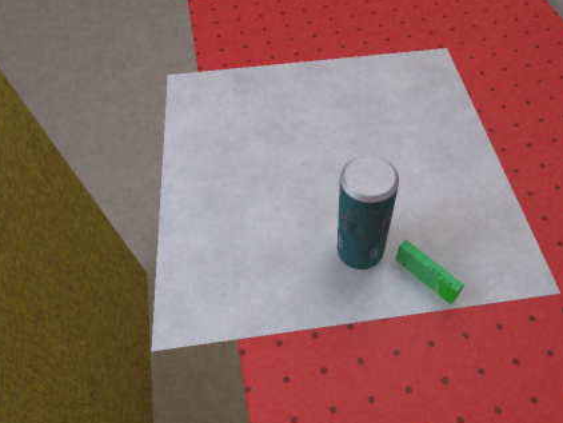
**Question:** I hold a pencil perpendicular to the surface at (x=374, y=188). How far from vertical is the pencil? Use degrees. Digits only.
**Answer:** 2

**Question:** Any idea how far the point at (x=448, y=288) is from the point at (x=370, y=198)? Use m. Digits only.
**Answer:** 0.142

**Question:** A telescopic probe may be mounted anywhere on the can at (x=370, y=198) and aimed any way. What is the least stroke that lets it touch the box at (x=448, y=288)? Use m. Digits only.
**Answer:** 0.014

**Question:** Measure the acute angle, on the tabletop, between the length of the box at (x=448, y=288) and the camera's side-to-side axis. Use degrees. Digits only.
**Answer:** 48

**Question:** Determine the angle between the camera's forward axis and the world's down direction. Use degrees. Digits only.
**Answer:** 35

